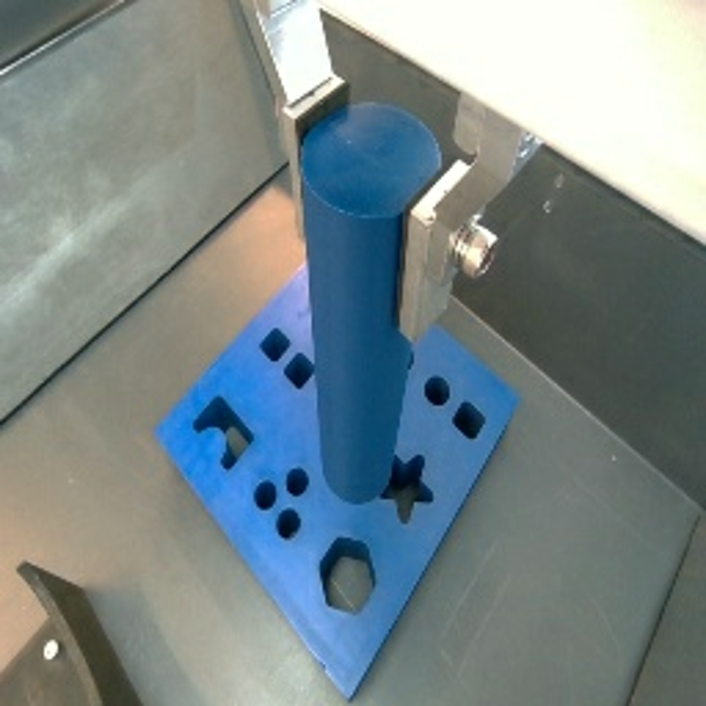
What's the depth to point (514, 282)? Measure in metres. 0.424 m.
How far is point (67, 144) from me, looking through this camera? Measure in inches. Roughly 17.4 in.
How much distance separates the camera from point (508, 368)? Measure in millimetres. Depth: 448 mm.
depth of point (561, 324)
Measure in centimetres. Point (561, 324) sits about 40.7 cm away.
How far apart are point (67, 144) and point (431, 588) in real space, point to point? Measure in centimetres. Somewhere around 48.4 cm.
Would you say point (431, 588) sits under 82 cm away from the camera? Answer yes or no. yes
